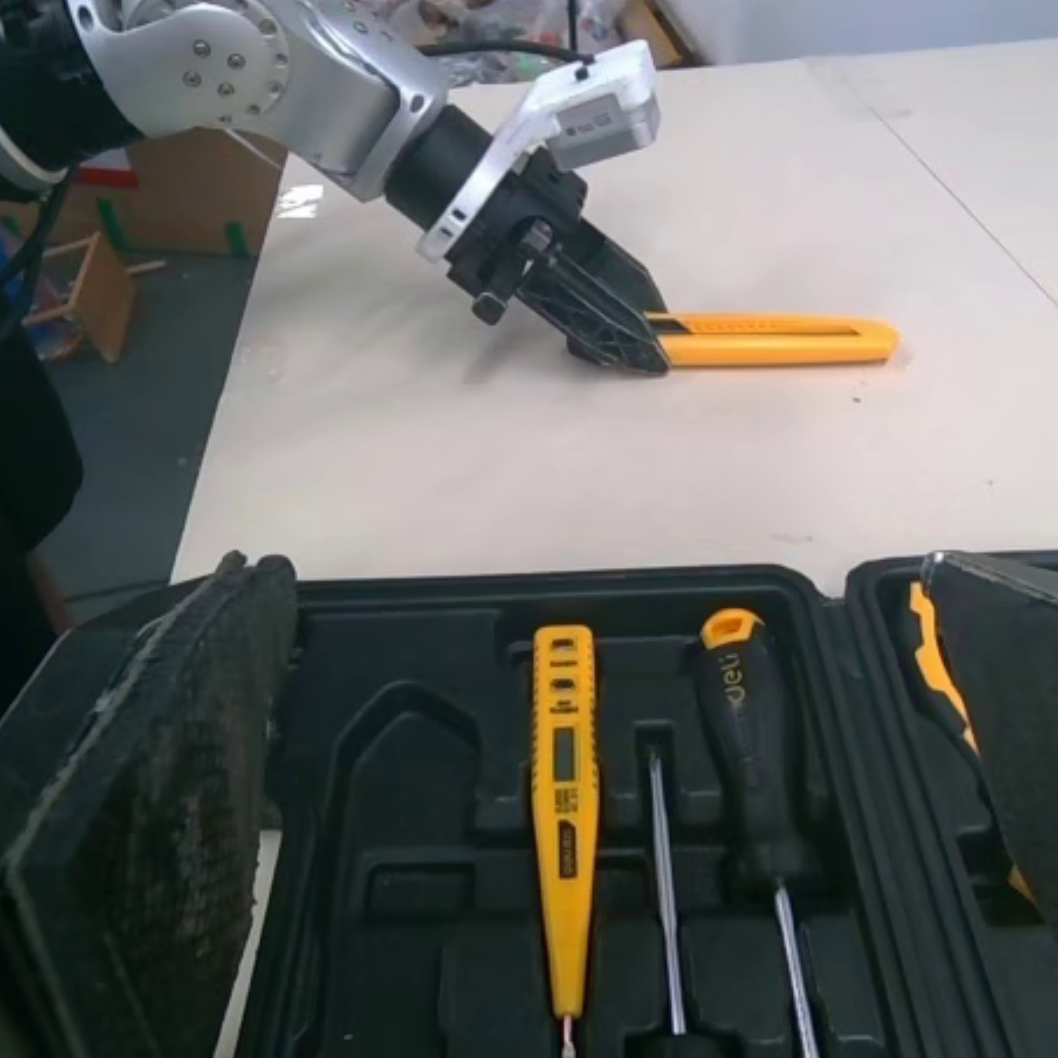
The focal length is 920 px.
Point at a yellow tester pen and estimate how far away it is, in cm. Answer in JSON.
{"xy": [562, 766], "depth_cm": 24.5}
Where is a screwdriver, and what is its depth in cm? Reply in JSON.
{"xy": [740, 684], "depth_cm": 25.7}
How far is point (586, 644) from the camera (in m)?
0.275
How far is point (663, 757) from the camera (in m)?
0.251
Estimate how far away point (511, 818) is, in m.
0.241
